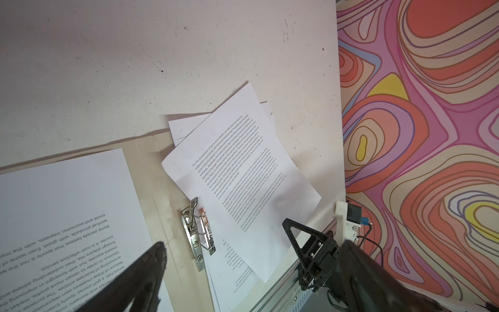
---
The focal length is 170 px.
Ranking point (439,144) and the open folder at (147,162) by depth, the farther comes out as point (439,144).
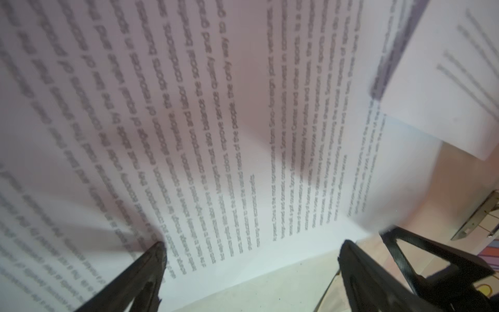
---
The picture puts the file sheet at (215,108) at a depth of 3 inches.
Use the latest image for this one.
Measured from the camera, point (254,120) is 3 inches away.
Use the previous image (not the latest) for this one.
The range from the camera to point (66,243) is 7 inches.
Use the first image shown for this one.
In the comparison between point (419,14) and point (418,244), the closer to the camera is point (419,14).
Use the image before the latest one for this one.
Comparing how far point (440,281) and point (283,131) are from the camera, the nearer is point (283,131).
